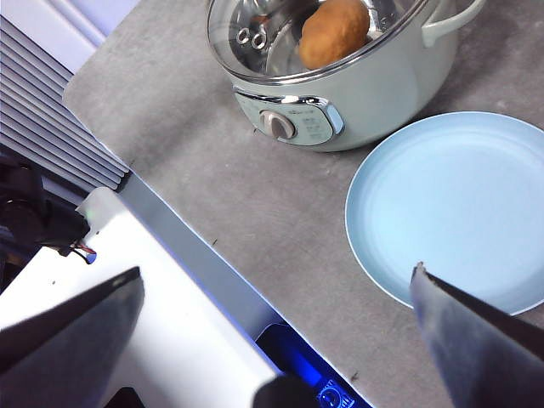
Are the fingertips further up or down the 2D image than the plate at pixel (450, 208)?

The fingertips are further down in the 2D image.

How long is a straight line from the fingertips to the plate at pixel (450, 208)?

The plate at pixel (450, 208) is 28.2 centimeters away.

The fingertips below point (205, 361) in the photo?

No.

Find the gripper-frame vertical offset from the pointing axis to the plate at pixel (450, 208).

Move the gripper 6.4 centimeters down.

